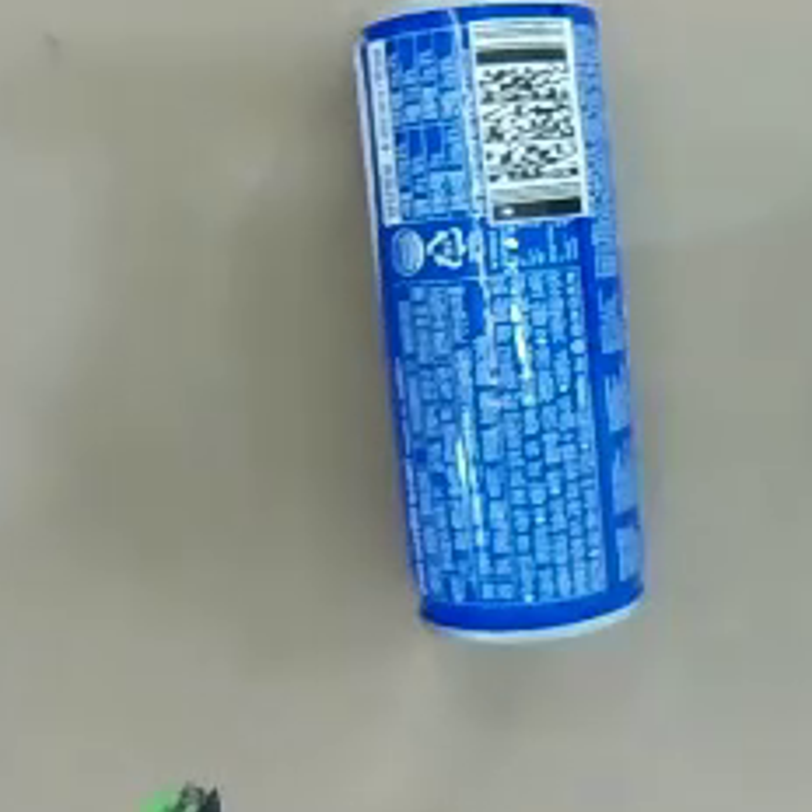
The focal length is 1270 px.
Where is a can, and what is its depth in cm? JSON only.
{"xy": [474, 78], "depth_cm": 23.8}
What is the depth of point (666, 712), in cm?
32.5
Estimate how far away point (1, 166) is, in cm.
26.1
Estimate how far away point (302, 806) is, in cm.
30.1
